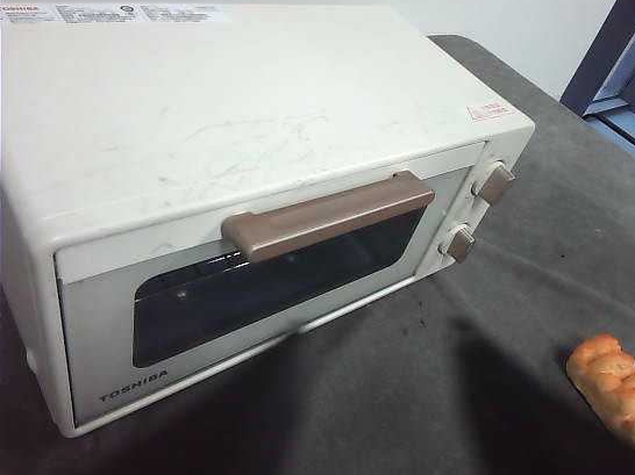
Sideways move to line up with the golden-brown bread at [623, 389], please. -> Around 21.1 centimeters right.
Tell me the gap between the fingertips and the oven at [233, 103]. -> The fingertips are 24.0 centimeters from the oven at [233, 103].
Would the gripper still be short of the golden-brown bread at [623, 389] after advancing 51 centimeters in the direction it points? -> No.
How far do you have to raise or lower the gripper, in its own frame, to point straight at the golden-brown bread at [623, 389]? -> The TCP, moving up or down in the gripper's frame to center on the golden-brown bread at [623, 389], needs to go 24.0 centimeters down.
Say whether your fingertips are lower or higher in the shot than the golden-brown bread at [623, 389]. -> In the shot, the fingertips appear higher than the golden-brown bread at [623, 389].
